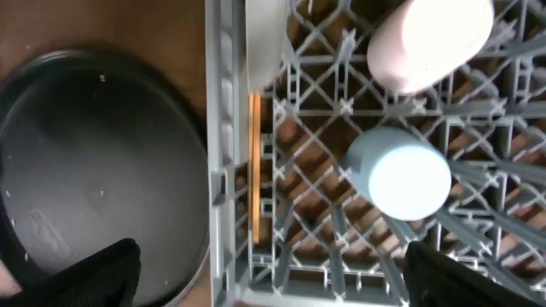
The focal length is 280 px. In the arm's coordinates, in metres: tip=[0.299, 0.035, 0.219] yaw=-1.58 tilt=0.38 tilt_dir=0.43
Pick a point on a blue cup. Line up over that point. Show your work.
Blue cup: at (399, 174)
Spot straight below the gripper: (304, 166)
Error right in the image ~ 0.075 m
Error up in the image ~ 0.011 m (measured parallel to the ground, though from here the point appears below the landing spot)
Image right, in the arm's axes = (cos(yaw), sin(yaw)) = (cos(-1.58), sin(-1.58)) = (-0.009, -1.000)
Image up, in the arm's axes = (-sin(yaw), cos(yaw)) = (1.000, -0.009)
Move = error right * image right + error up * image up = 0.075 * (-0.009, -1.000) + 0.011 * (1.000, -0.009) = (0.010, -0.075) m
Target = tip + move = (0.299, 0.035) + (0.010, -0.075) = (0.309, -0.040) m
Distance to move = sqrt(0.010**2 + (-0.075)**2) = 0.076 m
Already lined up (within 0.02 m)? 0.076 >= 0.02, so no
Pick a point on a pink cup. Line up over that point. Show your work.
Pink cup: at (427, 38)
Spot straight below the gripper: (304, 166)
Error right in the image ~ 0.088 m
Error up in the image ~ 0.105 m
Image right, in the arm's axes = (cos(yaw), sin(yaw)) = (cos(-1.58), sin(-1.58)) = (-0.009, -1.000)
Image up, in the arm's axes = (-sin(yaw), cos(yaw)) = (1.000, -0.009)
Move = error right * image right + error up * image up = 0.088 * (-0.009, -1.000) + 0.105 * (1.000, -0.009) = (0.104, -0.089) m
Target = tip + move = (0.299, 0.035) + (0.104, -0.089) = (0.403, -0.054) m
Distance to move = sqrt(0.104**2 + (-0.089)**2) = 0.137 m
Already lined up (within 0.02 m)? 0.137 >= 0.02, so no
